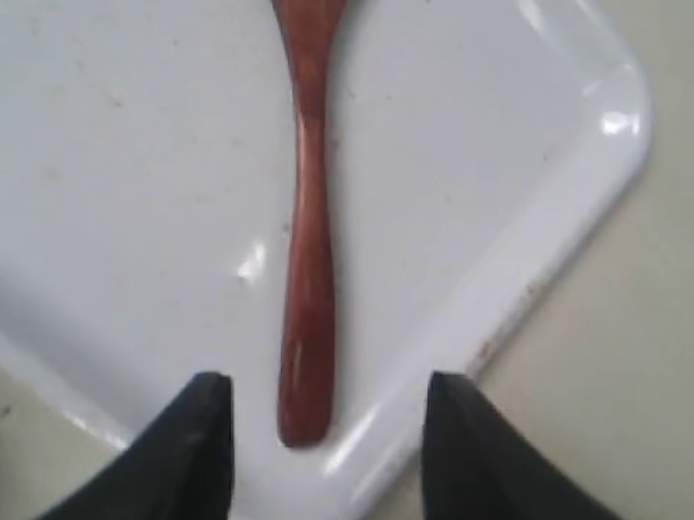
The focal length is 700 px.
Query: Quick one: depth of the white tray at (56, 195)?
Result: Maybe 6.8 inches.
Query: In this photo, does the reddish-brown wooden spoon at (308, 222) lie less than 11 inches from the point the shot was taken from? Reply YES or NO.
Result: YES.
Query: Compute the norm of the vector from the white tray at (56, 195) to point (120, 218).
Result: Somewhere around 0.6 inches.
